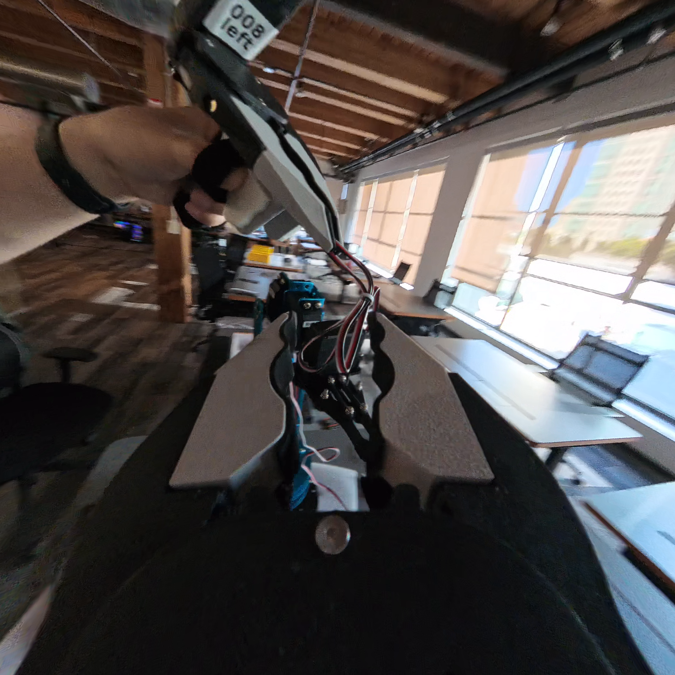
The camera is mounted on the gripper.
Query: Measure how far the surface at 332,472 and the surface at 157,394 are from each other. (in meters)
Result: approximately 2.15 meters
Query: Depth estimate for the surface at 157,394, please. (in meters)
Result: approximately 2.14 meters
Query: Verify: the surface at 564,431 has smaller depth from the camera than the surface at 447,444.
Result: no
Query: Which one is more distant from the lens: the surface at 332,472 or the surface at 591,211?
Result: the surface at 591,211
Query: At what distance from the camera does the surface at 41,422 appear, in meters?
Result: approximately 1.17 meters
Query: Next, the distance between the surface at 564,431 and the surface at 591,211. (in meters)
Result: approximately 3.04 meters
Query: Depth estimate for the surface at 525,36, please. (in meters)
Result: approximately 2.79 meters
